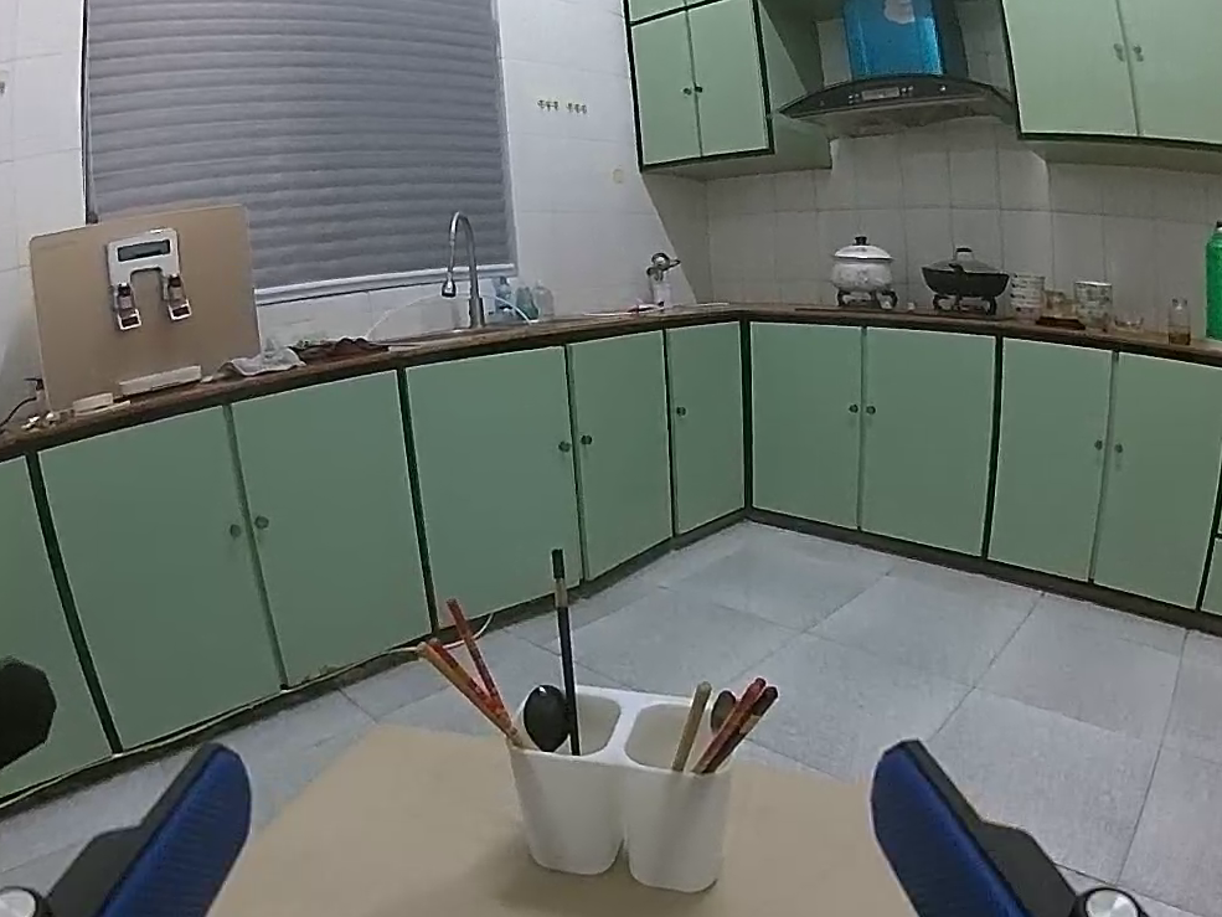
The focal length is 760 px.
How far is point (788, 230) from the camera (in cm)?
280.2
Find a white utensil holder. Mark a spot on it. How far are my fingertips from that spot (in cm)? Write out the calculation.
Where the fingertips would meet: pixel (569, 752), depth: about 12.9 cm
White utensil holder: pixel (618, 791), depth: about 47.2 cm
Ahead = object depth - fingertip depth = 47.2 - 12.9 = 34.3 cm
Right of the fingertips: about 3.4 cm
Down from the fingertips: about 12.3 cm
Straight-line distance = sqrt(ahead^2 + right^2 + down^2) = sqrt(34.3^2 + 3.4^2 + 12.3^2) = 36.6 cm
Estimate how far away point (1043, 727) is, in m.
1.361
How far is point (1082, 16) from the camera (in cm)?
136.1
